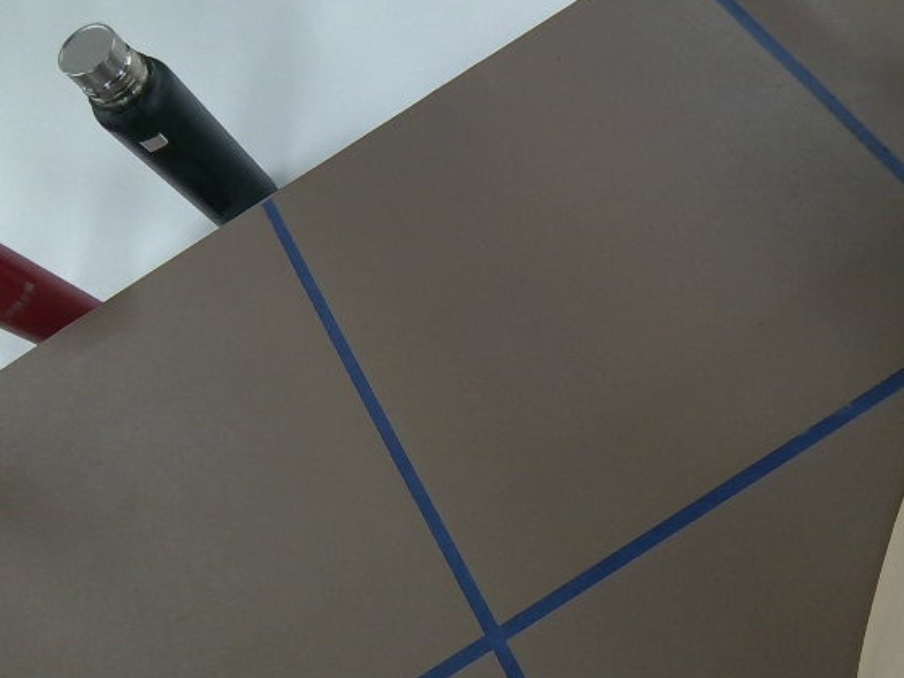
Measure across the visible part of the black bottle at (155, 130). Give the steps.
True span ≈ 6.7 cm
Opposite edges: (134, 152), (192, 94)
Span in pixels = √((192 − 134)² + (152 − 94)²) = 82 px
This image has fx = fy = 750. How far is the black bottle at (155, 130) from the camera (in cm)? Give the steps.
Depth = focal length × true span ÷ span in pixels = 750 × 6.7 ÷ 82 = 61.3 cm
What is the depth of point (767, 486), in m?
0.474
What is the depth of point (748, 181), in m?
0.545
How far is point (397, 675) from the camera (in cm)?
48.3
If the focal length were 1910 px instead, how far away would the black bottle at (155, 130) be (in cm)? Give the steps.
Depth = focal length × true span ÷ span in pixels = 1910 × 6.7 ÷ 82 = 156.1 cm
